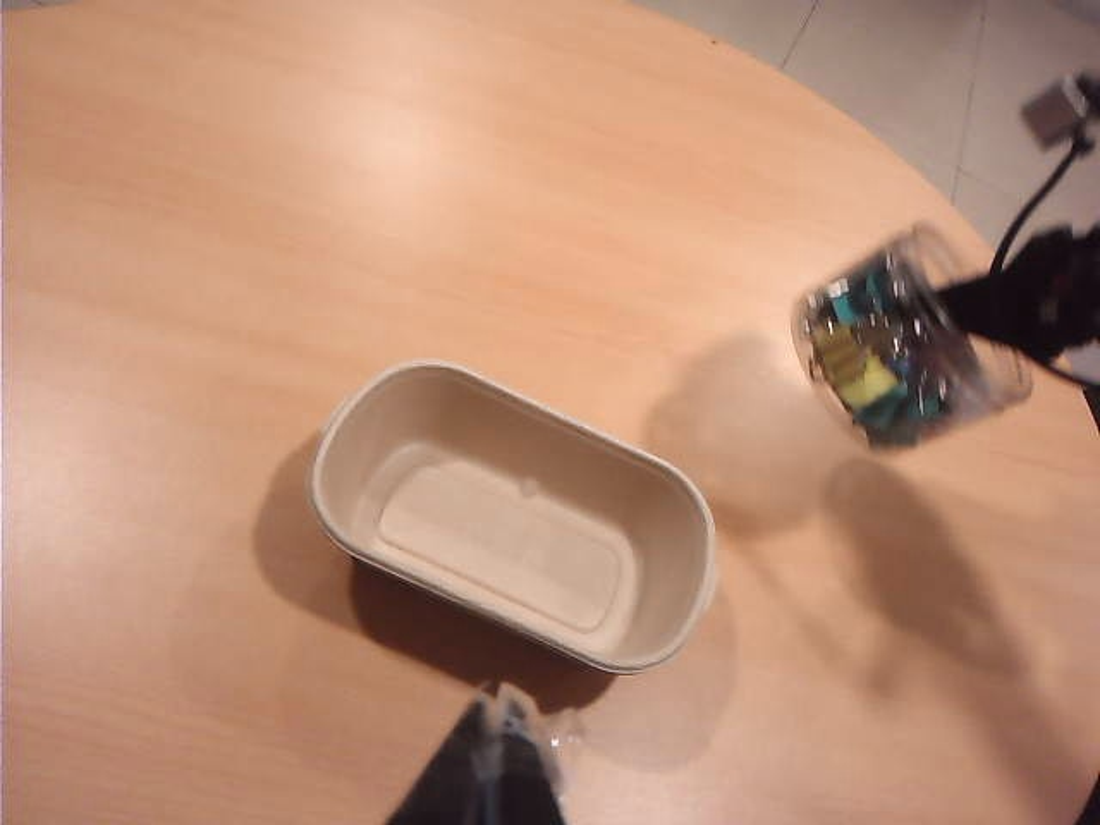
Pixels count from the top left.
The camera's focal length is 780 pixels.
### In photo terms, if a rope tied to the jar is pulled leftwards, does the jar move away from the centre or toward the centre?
Toward the centre

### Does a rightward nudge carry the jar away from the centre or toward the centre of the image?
Away from the centre

